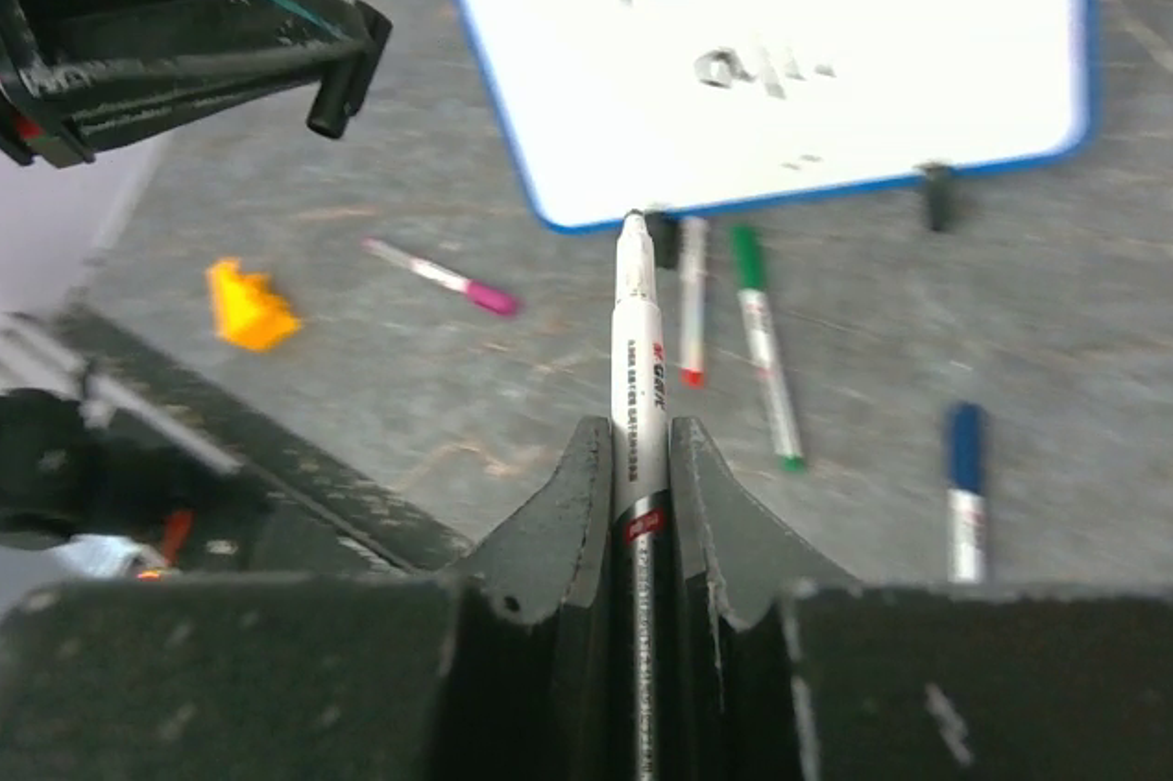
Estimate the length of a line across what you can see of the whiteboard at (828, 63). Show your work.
Actual size ≈ 30.0 cm
Opposite edges: (483, 63), (1088, 63)
Size in the image = 1088 − 483 = 605 px
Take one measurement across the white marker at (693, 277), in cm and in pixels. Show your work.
Actual size ≈ 9.9 cm
Opposite edges: (693, 216), (693, 386)
Size in the image = 386 − 216 = 170 px
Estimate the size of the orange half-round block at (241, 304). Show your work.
Actual size ≈ 7.3 cm
Opposite edges: (214, 266), (272, 347)
Size in the image = √((272 − 214)² + (347 − 266)²) = 100 px
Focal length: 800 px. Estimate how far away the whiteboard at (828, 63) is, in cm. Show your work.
Depth = focal length × actual size ÷ size in the image = 800 × 30.0 ÷ 605 = 39.7 cm
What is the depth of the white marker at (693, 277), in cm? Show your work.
Depth = focal length × actual size ÷ size in the image = 800 × 9.9 ÷ 170 = 46.6 cm
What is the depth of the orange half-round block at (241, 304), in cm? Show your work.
Depth = focal length × actual size ÷ size in the image = 800 × 7.3 ÷ 100 = 58.4 cm
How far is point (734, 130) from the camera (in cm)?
41.4
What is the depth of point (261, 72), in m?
0.213
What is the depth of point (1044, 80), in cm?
35.7
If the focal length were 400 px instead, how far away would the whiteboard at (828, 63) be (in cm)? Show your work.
Depth = focal length × actual size ÷ size in the image = 400 × 30.0 ÷ 605 = 19.8 cm
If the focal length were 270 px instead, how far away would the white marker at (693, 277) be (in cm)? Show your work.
Depth = focal length × actual size ÷ size in the image = 270 × 9.9 ÷ 170 = 15.7 cm
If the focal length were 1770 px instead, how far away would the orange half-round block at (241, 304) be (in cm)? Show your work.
Depth = focal length × actual size ÷ size in the image = 1770 × 7.3 ÷ 100 = 129.2 cm
